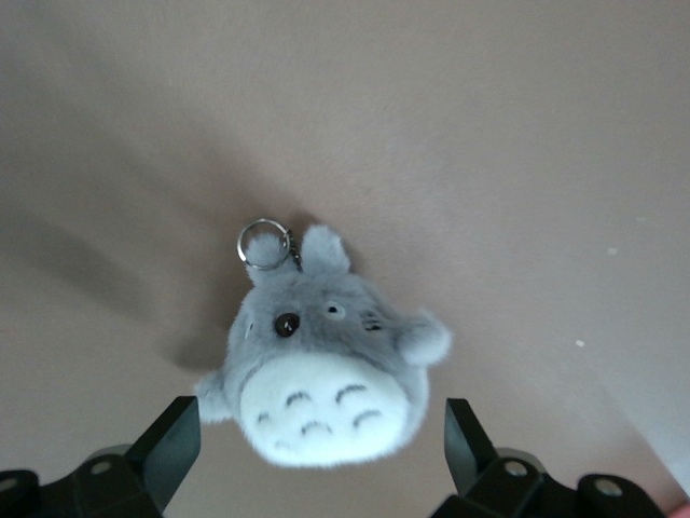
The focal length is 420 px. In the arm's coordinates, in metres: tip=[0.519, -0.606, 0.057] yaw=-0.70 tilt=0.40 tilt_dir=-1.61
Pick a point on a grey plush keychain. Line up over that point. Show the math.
Grey plush keychain: pixel (320, 372)
Going straight down, the gripper lands at: (322, 421)
Gap right in the image ≈ 0.000 m
Gap up in the image ≈ 0.028 m
Image right, in the arm's axes = (cos(yaw), sin(yaw)) = (cos(-0.70), sin(-0.70)) = (0.765, -0.644)
Image up, in the arm's axes = (-sin(yaw), cos(yaw)) = (0.644, 0.765)
Move = gap right × image right + gap up × image up = 0.000 × (0.765, -0.644) + 0.028 × (0.644, 0.765) = (0.018, 0.021) m
Target = tip + move = (0.519, -0.606) + (0.018, 0.021) = (0.537, -0.585) m
Length of the move = √(0.018² + 0.021²) = 0.028 m
Lined up before moving (within 0.02 m)? 0.028 ≥ 0.02, so no
